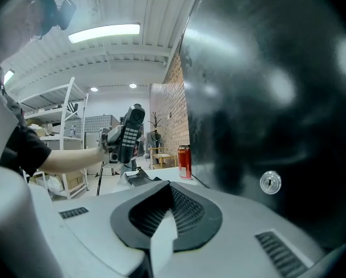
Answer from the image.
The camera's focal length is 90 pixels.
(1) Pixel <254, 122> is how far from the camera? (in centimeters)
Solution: 7.3 centimeters.
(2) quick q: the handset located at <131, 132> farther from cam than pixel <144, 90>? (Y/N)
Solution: N.
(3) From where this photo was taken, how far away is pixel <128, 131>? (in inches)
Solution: 9.9 inches.
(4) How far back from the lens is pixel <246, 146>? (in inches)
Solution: 3.3 inches.
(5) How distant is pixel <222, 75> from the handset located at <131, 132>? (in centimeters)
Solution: 25.2 centimeters.
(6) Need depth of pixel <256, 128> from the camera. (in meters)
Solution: 0.071 meters.
